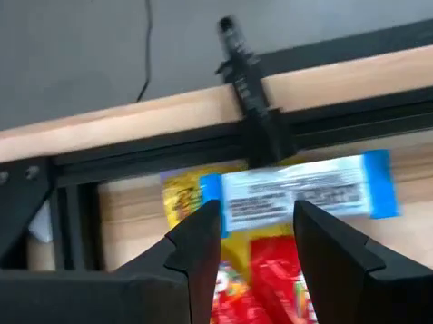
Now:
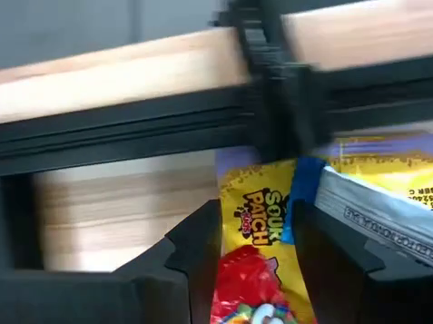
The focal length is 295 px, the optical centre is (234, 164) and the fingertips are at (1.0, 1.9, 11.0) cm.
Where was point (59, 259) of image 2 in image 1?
[114, 246]
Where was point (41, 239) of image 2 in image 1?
[102, 231]
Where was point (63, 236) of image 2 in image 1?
[119, 229]
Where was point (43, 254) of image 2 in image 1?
[103, 243]
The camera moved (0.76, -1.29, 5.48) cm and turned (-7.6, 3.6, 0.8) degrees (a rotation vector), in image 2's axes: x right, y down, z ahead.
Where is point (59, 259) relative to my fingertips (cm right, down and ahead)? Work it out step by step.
In image 1: (114, 246)
Lens distortion: small
Without the rotation = (114, 246) rotated by (7.6, -3.6, -0.8) degrees = (96, 209)
Parallax in y = 209 - 259 = -50 px
Pixels from centre = 209 - 164 = 45 px
Depth = (focal length · move down - pixels from centre · move ahead) / parallax = (295 · (-1.29) - 45 · 5.48) / (-50) = (-380.55 - 246.6) / (-50) = -627.15 / (-50) = 12.5 cm
Right of the camera = (x - centre x) · depth / focal length = (59 - 234) · 12.5 / 295 = -7.4 cm
Down from the camera = (y - centre y) · depth / focal length = (259 - 164) · 12.5 / 295 = 4.0 cm
Offset = (right, down, depth) - fingertips = (-7.4, 4.0, 12.5) - (1.0, 1.9, 11.0) = (-8.4, 2.1, 1.5) cm
Between the fingers? no
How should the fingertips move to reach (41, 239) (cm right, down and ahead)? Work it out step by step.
In image 1: (102, 231)
Lens distortion: small
Without the rotation = (102, 231) rotated by (7.6, -3.6, -0.8) degrees = (83, 194)
Parallax in y = 194 - 239 = -45 px
Pixels from centre = 194 - 164 = 30 px
Depth = (focal length · move down - pixels from centre · move ahead) / parallax = (295 · (-1.29) - 30 · 5.48) / (-45) = (-380.55 - 164.4) / (-45) = -544.95 / (-45) = 12.1 cm
Right of the camera = (x - centre x) · depth / focal length = (41 - 234) · 12.1 / 295 = -7.9 cm
Down from the camera = (y - centre y) · depth / focal length = (239 - 164) · 12.1 / 295 = 3.1 cm
Offset = (right, down, depth) - fingertips = (-7.9, 3.1, 12.1) - (1.0, 1.9, 11.0) = (-8.9, 1.2, 1.1) cm
Between the fingers? no
